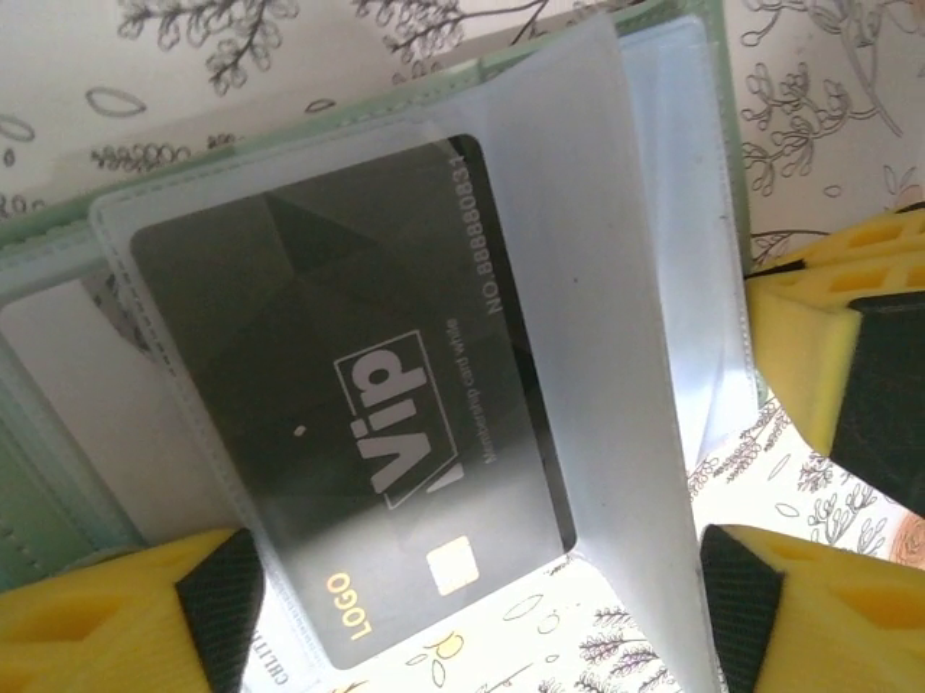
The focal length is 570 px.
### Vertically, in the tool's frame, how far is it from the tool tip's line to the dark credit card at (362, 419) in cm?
1.9 cm up

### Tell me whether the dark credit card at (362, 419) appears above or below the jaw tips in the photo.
above

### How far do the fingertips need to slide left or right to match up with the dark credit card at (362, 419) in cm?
2.0 cm left

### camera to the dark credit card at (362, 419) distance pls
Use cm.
9.6 cm

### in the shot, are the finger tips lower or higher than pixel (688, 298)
lower

